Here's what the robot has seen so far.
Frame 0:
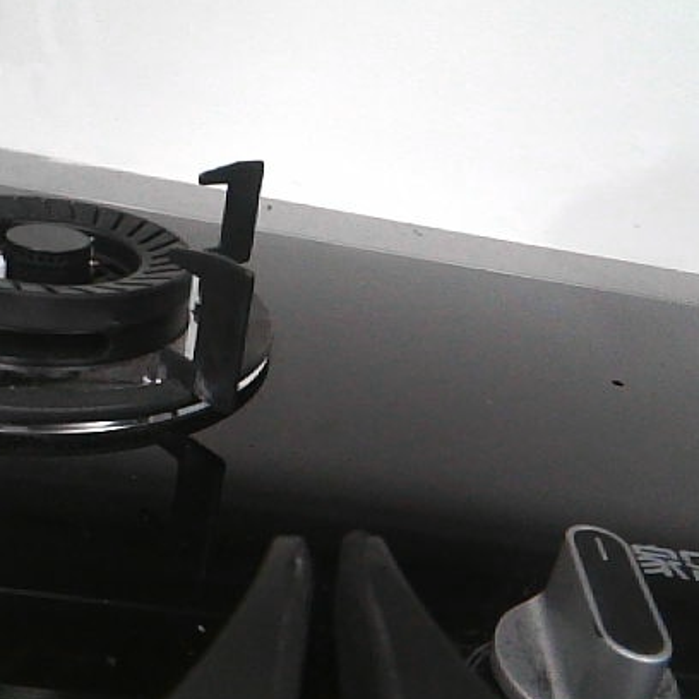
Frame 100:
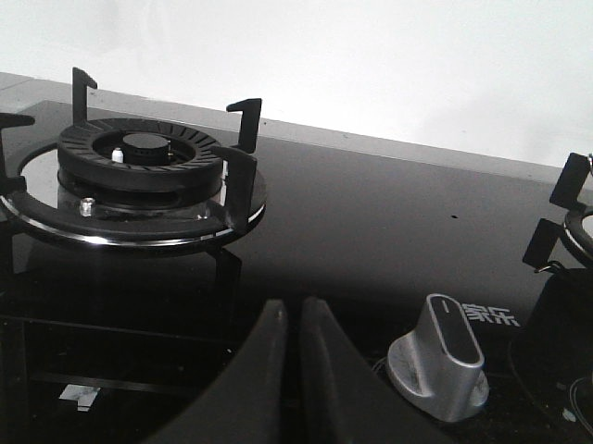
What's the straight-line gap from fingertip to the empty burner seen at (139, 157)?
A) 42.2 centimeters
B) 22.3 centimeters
B
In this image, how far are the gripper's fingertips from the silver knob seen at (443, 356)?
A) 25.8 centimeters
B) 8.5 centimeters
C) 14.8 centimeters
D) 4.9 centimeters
B
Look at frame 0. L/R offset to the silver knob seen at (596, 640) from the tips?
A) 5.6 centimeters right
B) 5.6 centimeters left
A
